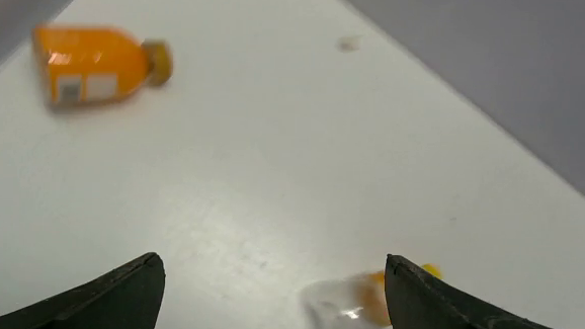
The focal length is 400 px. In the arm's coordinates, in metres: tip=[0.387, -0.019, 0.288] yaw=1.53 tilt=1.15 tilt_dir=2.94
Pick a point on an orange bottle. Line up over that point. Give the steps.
Orange bottle: pixel (90, 65)
Spot straight below the gripper: (189, 294)
Error right in the picture ≈ -0.107 m
Error up in the picture ≈ 0.200 m
Picture right, in the arm's axes = (cos(yaw), sin(yaw)) = (cos(1.53), sin(1.53)) = (0.041, 0.999)
Picture up, in the arm's axes = (-sin(yaw), cos(yaw)) = (-0.999, 0.041)
Move = error right · picture right + error up · picture up = -0.107 · (0.041, 0.999) + 0.200 · (-0.999, 0.041) = (-0.204, -0.099) m
New position = tip + move = (0.387, -0.019) + (-0.204, -0.099) = (0.183, -0.118) m
Distance to move = √((-0.204)² + (-0.099)²) = 0.227 m
Already lined up (within 0.02 m)? 0.227 ≥ 0.02, so no
